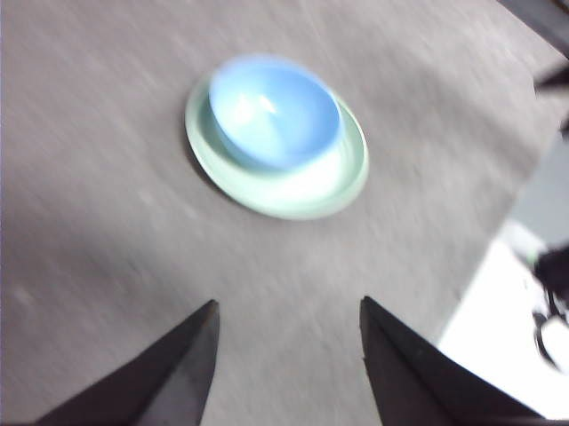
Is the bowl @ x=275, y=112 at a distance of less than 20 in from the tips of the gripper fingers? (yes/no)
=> yes
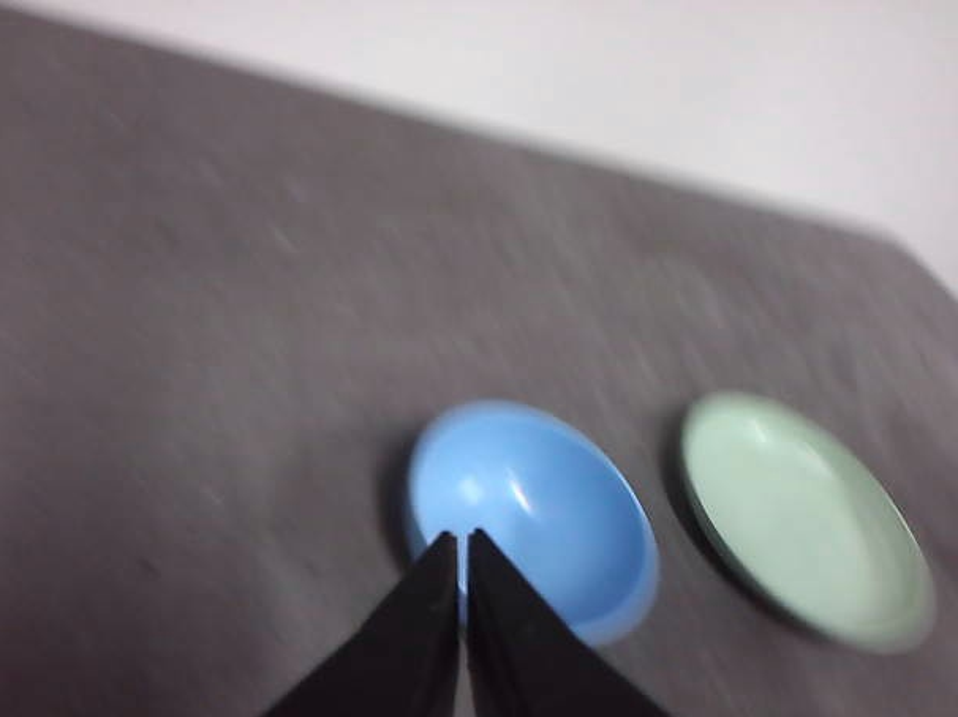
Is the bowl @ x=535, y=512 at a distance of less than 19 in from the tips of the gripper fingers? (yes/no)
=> yes
